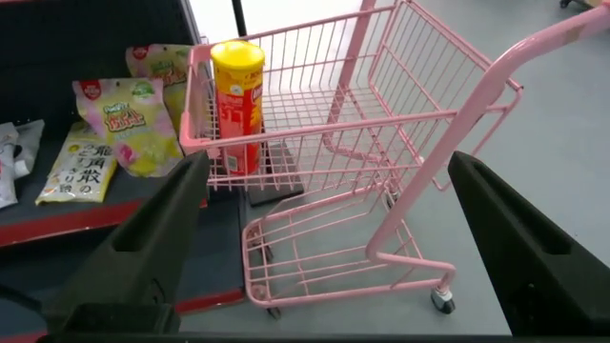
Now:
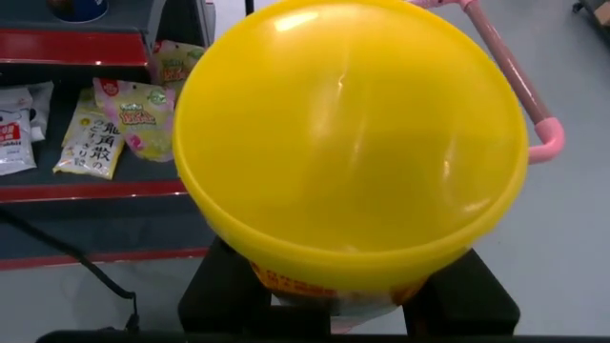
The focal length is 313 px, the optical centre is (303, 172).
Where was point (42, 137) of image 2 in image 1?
[27, 172]
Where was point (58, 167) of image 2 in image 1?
[41, 197]
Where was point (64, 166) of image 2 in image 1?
[48, 195]
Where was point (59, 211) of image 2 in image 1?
[58, 274]
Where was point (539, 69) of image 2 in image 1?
[548, 61]
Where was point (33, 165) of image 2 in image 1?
[14, 201]
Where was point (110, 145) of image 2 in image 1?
[100, 166]
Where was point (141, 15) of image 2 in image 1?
out of view
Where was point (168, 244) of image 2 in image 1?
[182, 294]
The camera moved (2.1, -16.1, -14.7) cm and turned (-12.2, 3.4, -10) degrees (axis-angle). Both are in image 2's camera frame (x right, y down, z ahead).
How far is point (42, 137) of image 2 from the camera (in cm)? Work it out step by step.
In image 1: (27, 172)
Lens distortion: small
Corrected for the turn = (27, 172) rotated by (12.2, -3.4, 10) degrees = (-10, 47)
Disparity in y = 47 − 137 = -90 px
Pixels from centre = 47 − 172 = -125 px
Depth = (focal length × move down − pixels from centre × move ahead) / disparity = (313 × (-16.1) − (-125) × (-14.7)) / (-90) = (-5039.3 − 1837.5) / (-90) = -6876.8 / (-90) = 76.4 cm
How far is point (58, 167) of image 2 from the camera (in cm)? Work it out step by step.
In image 1: (41, 197)
Lens distortion: small
Corrected for the turn = (41, 197) rotated by (12.2, -3.4, 10) degrees = (7, 78)
Disparity in y = 78 − 167 = -89 px
Pixels from centre = 78 − 172 = -94 px
Depth = (focal length × move down − pixels from centre × move ahead) / disparity = (313 × (-16.1) − (-94) × (-14.7)) / (-89) = (-5039.3 − 1381.8) / (-89) = -6421.1 / (-89) = 72.1 cm
